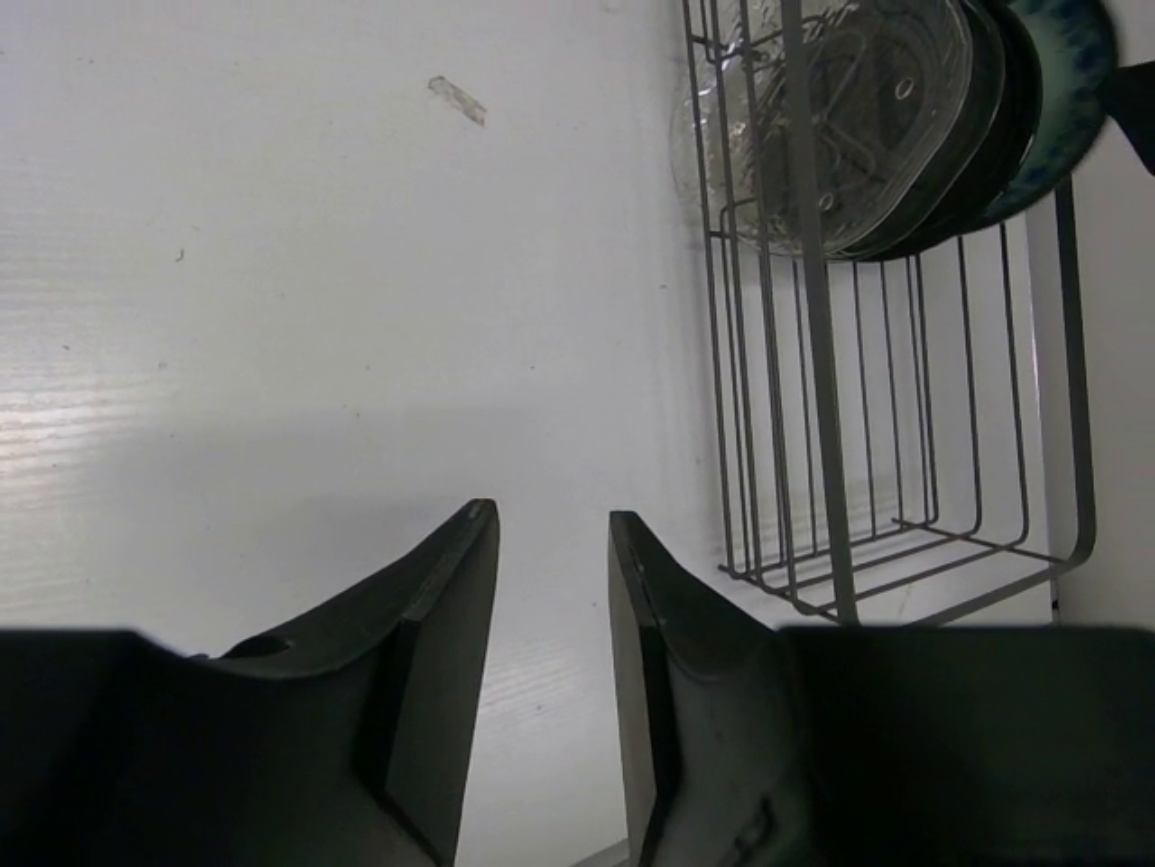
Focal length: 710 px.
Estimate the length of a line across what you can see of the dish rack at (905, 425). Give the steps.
Real size ≈ 23.7 cm
Edges: (709, 318), (1080, 293)
Apparent size = √((1080 - 709)² + (318 - 293)²) = 372 px
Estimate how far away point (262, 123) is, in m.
0.287
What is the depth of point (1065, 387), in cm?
66.2
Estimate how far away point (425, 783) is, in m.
0.095
